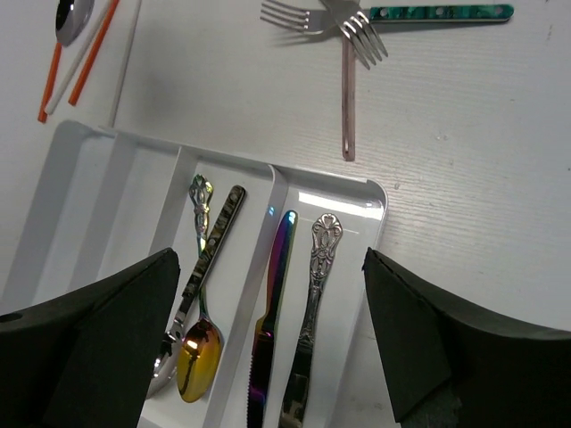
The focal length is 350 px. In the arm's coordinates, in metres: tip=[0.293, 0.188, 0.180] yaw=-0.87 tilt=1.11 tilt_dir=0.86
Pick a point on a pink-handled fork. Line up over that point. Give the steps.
Pink-handled fork: at (348, 99)
Spot straight below the gripper: (335, 273)
Error right in the image ≈ 0.017 m
Error up in the image ≈ 0.155 m
Image right, in the arm's axes = (cos(yaw), sin(yaw)) = (cos(-0.87), sin(-0.87)) = (0.645, -0.764)
Image up, in the arm's axes = (-sin(yaw), cos(yaw)) = (0.764, 0.645)
Move = error right × image right + error up × image up = 0.017 × (0.645, -0.764) + 0.155 × (0.764, 0.645) = (0.129, 0.087) m
New position = tip + move = (0.293, 0.188) + (0.129, 0.087) = (0.422, 0.275) m
Distance to move = √(0.129² + 0.087²) = 0.156 m
Already lined up (within 0.02 m)? 0.156 ≥ 0.02, so no
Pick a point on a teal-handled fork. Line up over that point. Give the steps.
Teal-handled fork: at (437, 13)
Spot straight below the gripper: (335, 273)
Error right in the image ≈ 0.097 m
Error up in the image ≈ 0.218 m
Image right, in the arm's axes = (cos(yaw), sin(yaw)) = (cos(-0.87), sin(-0.87)) = (0.645, -0.764)
Image up, in the arm's axes = (-sin(yaw), cos(yaw)) = (0.764, 0.645)
Move = error right × image right + error up × image up = 0.097 × (0.645, -0.764) + 0.218 × (0.764, 0.645) = (0.229, 0.067) m
New position = tip + move = (0.293, 0.188) + (0.229, 0.067) = (0.522, 0.255) m
Distance to move = √(0.229² + 0.067²) = 0.239 m
Already lined up (within 0.02 m)? 0.239 ≥ 0.02, so no
